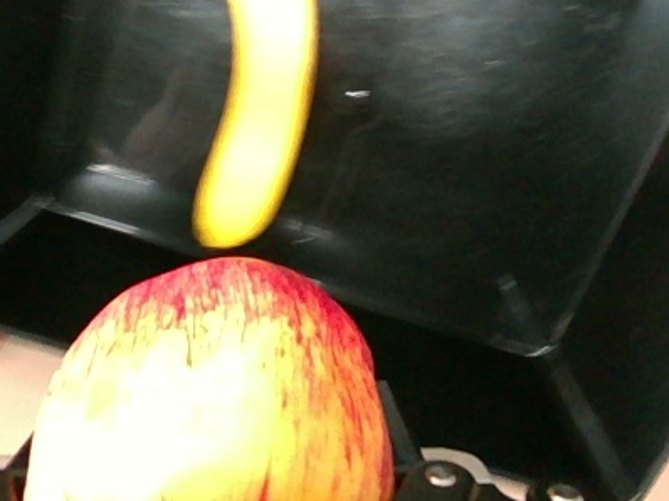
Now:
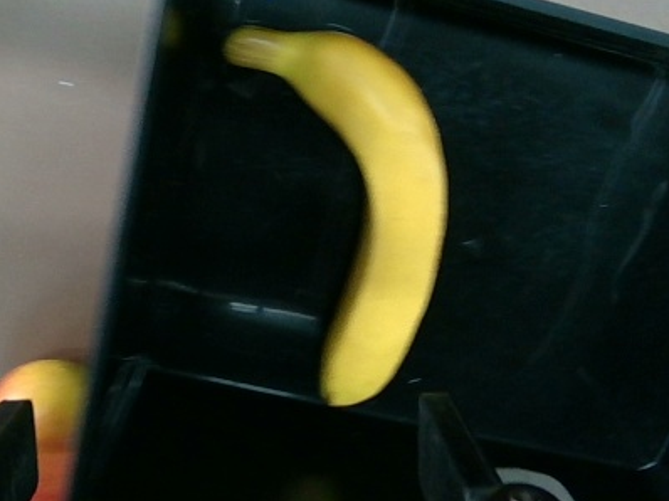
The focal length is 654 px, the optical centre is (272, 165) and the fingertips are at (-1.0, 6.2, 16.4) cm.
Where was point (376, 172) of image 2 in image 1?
out of view
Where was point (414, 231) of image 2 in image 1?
[276, 57]
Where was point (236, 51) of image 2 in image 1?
out of view
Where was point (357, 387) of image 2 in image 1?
[225, 224]
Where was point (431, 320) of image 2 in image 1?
[318, 173]
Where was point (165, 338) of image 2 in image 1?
[62, 179]
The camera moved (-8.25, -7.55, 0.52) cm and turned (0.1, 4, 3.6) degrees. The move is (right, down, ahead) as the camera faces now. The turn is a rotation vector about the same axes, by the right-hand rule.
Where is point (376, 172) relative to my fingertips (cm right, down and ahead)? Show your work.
Same point in image 1: out of view, so can't triangulate
Estimated depth ≈ 27.2 cm
Right of the camera = (x − centre x) × depth ÷ focal length = (376 − 272) × 27.2 ÷ 654 = 4.3 cm
Down from the camera = (y − centre y) × depth ÷ focal length = (172 − 165) × 27.2 ÷ 654 = 0.3 cm
Offset = (right, down, depth) − fingertips = (4.3, 0.3, 27.2) − (-1.0, 6.2, 16.4) = (5.3, -5.9, 10.8) cm
Between the fingers? no
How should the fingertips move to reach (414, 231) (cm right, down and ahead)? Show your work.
Same point in image 1: (276, 57)
Lens distortion: small
Corrected for the turn = (276, 57) rotated by (-0.1, -4, -3.6) degrees = (224, 59)
Shift in x = 224 − 414 = -190 px
Pixels from centre = 224 − 272 = -48 px
Depth = (focal length × move right − pixels from centre × move ahead) ÷ shift = (654 × (-8.25) − (-48) × 0.52) ÷ (-190) = (-5395.5 − (-24.96)) ÷ (-190) = -5370.54 ÷ (-190) = 28.3 cm
Right of the camera = (x − centre x) × depth ÷ focal length = (414 − 272) × 28.3 ÷ 654 = 6.1 cm
Down from the camera = (y − centre y) × depth ÷ focal length = (231 − 165) × 28.3 ÷ 654 = 2.9 cm
Offset = (right, down, depth) − fingertips = (6.1, 2.9, 28.3) − (-1.0, 6.2, 16.4) = (7.1, -3.3, 11.9) cm
Between the fingers? no
